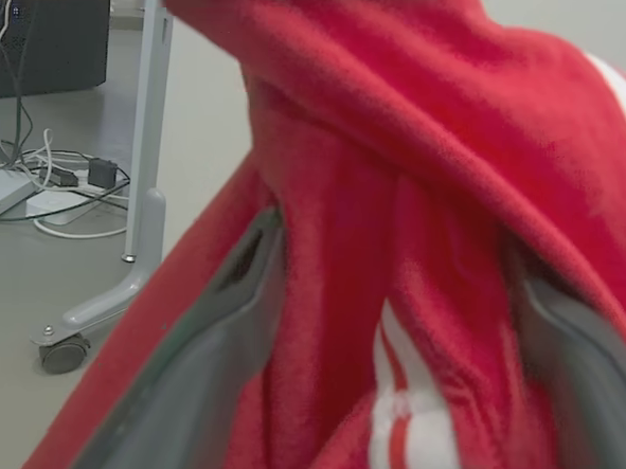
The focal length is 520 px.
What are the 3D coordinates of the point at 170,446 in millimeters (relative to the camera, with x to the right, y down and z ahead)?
(-17, 26, 68)

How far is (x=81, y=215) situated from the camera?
1276mm

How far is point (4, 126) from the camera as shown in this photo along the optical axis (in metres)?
1.638

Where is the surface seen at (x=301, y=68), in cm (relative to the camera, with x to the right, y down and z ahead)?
(-0.2, -2.6, 8.1)

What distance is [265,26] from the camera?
3.03 inches

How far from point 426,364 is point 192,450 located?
4.1cm

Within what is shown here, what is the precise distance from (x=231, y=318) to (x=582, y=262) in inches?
2.17

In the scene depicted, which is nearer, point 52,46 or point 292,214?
point 292,214

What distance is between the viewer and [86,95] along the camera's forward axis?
207.5 cm

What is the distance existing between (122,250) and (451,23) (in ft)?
3.869

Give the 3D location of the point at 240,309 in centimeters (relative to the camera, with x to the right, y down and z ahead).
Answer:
(-1.1, 1.1, 8.3)

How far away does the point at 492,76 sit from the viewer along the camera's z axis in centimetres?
8.2

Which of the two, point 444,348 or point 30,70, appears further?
point 30,70

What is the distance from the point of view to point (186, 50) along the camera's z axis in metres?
0.764

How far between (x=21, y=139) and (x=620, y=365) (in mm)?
1766

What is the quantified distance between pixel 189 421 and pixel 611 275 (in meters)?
0.067

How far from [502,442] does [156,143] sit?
0.843 meters

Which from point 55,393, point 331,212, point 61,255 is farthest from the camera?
point 61,255

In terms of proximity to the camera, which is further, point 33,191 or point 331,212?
point 33,191

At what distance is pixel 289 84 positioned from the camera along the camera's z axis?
0.278 feet

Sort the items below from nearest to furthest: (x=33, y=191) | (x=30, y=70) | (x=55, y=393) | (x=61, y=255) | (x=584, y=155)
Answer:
(x=584, y=155) < (x=55, y=393) < (x=61, y=255) < (x=33, y=191) < (x=30, y=70)

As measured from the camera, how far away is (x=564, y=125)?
0.264 ft

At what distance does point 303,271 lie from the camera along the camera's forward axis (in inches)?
4.09
